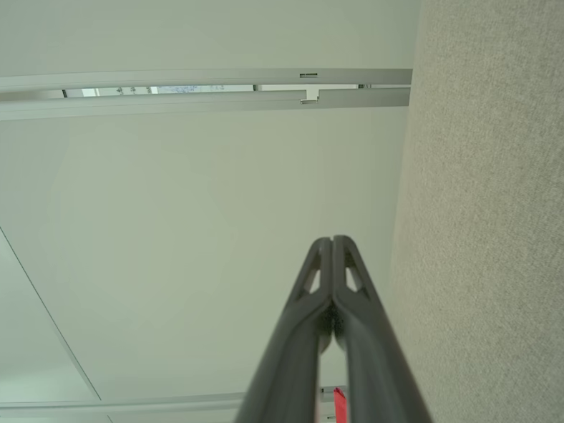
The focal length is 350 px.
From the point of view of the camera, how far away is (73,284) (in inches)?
36.98

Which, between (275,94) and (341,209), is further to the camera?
(341,209)

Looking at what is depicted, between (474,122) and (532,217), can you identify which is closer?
(532,217)

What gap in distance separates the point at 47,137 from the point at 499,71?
2.713ft

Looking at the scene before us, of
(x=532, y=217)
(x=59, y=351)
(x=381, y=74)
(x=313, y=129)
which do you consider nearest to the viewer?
(x=532, y=217)

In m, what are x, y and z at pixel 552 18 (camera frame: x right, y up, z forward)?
(0.136, 0.098, 0.162)

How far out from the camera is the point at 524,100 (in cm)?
18.6

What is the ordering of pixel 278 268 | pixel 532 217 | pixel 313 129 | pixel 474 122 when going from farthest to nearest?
1. pixel 278 268
2. pixel 313 129
3. pixel 474 122
4. pixel 532 217

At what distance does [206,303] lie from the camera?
0.99 m

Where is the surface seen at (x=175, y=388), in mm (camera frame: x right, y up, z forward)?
(-335, -562, 1146)

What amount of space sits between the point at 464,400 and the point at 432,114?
0.841 feet

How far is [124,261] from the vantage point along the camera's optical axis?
914mm

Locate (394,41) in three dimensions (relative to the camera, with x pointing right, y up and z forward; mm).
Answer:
(219, 332, 675)

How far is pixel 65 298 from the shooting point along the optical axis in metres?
0.96

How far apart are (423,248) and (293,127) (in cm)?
47.8

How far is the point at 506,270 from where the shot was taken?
21.0 cm

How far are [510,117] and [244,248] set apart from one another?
76.4 cm

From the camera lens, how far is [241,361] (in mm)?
1100

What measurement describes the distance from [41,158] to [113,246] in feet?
0.80

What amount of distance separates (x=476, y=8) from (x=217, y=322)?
964 millimetres

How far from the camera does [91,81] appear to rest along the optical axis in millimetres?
720

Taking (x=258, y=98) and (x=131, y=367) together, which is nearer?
(x=258, y=98)

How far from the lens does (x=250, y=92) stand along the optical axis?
28.75 inches
